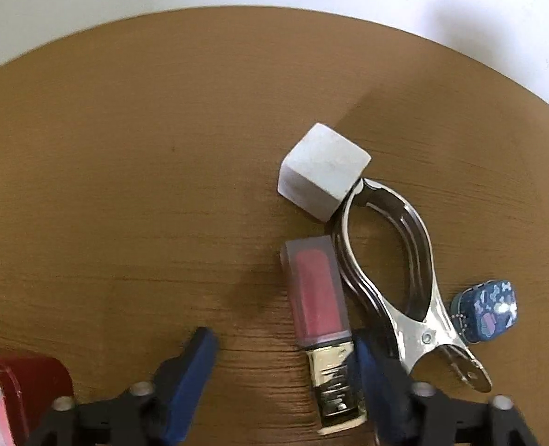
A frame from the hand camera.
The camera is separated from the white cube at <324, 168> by 127 mm.
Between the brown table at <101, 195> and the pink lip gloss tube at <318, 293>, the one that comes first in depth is the pink lip gloss tube.
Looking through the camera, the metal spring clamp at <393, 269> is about 136 mm away.
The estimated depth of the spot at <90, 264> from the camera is 122 mm.
